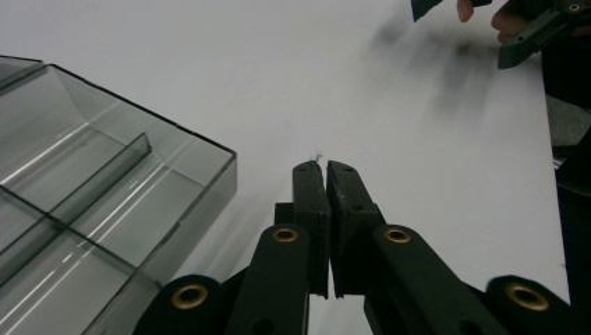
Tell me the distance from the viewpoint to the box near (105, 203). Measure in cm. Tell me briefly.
The box near (105, 203) sits 16.6 centimetres from the camera.
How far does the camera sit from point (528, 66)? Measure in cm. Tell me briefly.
From where the picture was taken, point (528, 66) is about 32.4 centimetres away.
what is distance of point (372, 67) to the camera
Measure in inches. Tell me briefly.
Measured from the camera, point (372, 67) is 11.3 inches away.
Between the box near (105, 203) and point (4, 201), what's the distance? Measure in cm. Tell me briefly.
The distance of the box near (105, 203) from point (4, 201) is about 5.0 centimetres.
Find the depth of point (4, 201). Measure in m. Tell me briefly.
Point (4, 201) lies at roughly 0.160 metres from the camera.
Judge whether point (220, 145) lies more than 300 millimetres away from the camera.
No.
